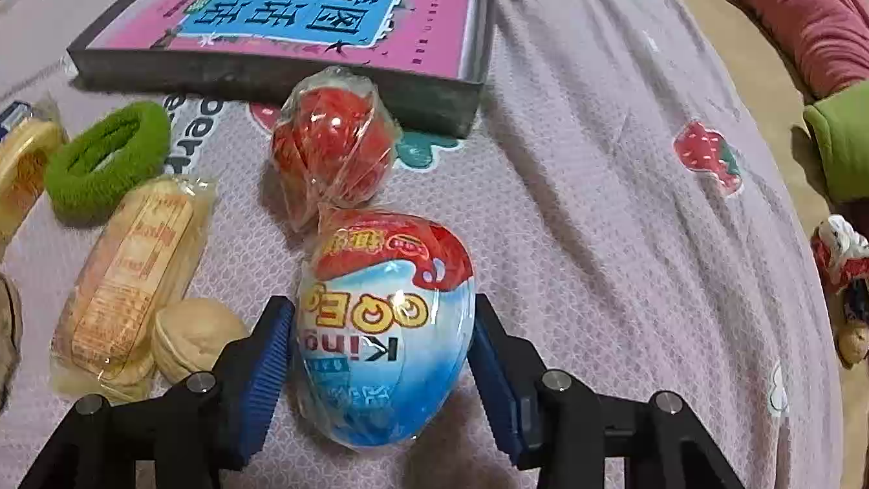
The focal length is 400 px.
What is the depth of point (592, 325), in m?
0.136
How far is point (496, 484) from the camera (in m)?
0.104
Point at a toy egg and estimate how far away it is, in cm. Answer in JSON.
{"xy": [385, 303], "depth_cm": 9.5}
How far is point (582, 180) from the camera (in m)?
0.181
